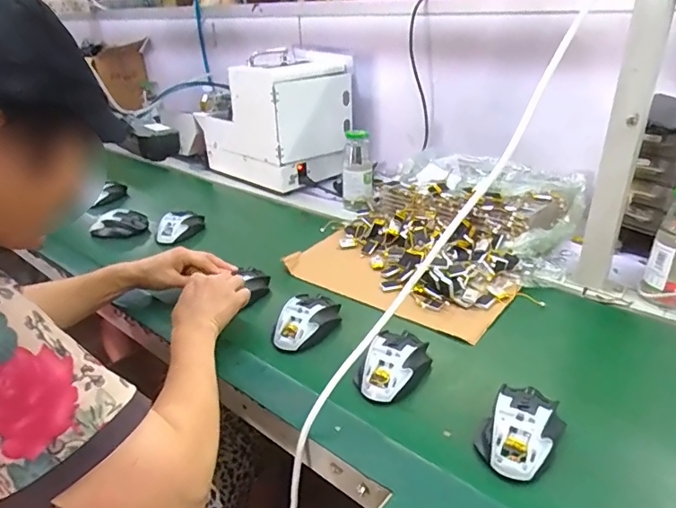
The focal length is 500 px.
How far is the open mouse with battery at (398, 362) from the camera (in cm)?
60.7
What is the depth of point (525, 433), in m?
0.489
